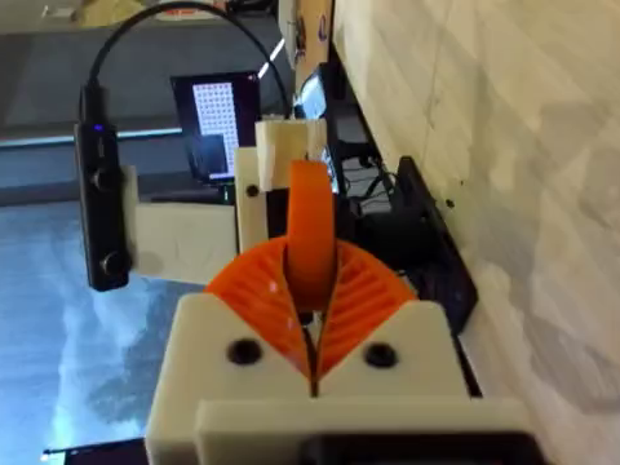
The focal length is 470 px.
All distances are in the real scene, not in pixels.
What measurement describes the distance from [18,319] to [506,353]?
2.723 m

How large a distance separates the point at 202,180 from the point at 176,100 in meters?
0.425

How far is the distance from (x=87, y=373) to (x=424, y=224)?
235.4cm

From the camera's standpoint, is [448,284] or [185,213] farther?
[448,284]

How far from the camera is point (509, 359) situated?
37.2cm

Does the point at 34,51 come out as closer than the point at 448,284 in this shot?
No

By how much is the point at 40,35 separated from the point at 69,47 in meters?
0.163

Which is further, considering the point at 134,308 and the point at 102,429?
the point at 134,308

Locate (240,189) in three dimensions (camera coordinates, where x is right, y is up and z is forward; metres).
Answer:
(-0.043, 0.027, 0.292)

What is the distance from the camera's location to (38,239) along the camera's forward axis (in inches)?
110.24

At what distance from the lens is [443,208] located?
466 mm

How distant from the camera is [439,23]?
1.413ft

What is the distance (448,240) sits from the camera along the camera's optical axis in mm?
453

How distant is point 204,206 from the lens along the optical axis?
1.079 feet

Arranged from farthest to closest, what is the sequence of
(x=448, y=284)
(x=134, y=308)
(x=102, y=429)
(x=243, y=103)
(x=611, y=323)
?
(x=134, y=308)
(x=102, y=429)
(x=243, y=103)
(x=448, y=284)
(x=611, y=323)

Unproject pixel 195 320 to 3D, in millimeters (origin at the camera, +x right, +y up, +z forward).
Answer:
(-35, -27, 143)

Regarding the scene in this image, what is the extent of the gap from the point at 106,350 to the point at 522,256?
2497mm

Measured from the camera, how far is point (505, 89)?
339mm

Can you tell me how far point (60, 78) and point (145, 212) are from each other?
323.0cm

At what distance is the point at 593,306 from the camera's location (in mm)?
275

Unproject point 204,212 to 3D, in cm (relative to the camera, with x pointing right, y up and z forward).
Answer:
(-7.3, 1.4, 32.5)

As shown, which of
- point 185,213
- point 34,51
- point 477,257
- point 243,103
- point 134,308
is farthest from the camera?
point 34,51

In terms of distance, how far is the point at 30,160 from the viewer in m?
3.170
